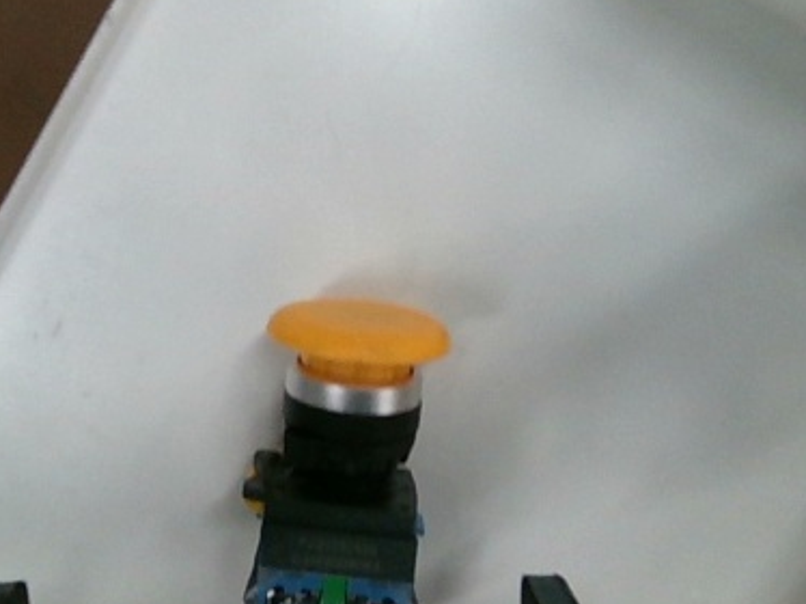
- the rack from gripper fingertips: No rack in this image.
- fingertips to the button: 1.5 in.
